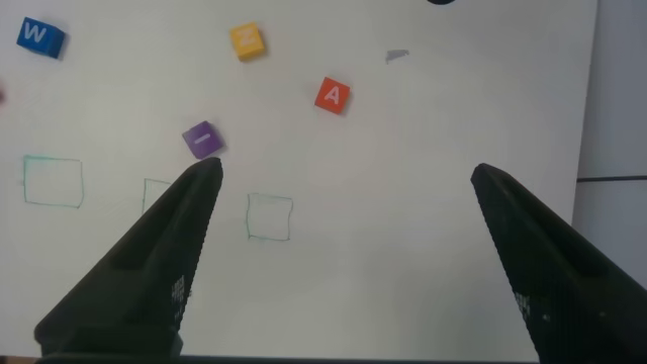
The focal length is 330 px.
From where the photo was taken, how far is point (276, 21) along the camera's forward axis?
363 millimetres

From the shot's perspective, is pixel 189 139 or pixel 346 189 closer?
pixel 189 139

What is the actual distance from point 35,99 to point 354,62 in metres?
0.342

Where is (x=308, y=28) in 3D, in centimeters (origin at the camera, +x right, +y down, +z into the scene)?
(-1.4, -17.6, 36.7)

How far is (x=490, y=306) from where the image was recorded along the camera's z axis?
1.271 ft

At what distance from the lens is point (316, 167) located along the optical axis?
0.369 m

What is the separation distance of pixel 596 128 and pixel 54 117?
0.619 metres

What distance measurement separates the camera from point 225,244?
1.180 feet

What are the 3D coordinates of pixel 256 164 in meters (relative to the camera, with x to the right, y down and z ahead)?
(-0.071, -0.023, 0.362)

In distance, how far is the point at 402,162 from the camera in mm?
377

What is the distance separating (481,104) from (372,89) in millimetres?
132

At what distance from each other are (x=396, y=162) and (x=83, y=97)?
0.347 m

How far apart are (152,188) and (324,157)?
189 millimetres

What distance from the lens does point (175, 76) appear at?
0.354m

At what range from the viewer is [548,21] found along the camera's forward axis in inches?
15.45

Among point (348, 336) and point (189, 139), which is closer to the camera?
point (189, 139)

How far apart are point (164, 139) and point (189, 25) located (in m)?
0.126

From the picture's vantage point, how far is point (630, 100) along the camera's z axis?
35.8 centimetres

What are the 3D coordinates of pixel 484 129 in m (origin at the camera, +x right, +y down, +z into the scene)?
(0.193, -0.066, 0.386)

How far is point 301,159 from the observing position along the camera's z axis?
36.7 cm
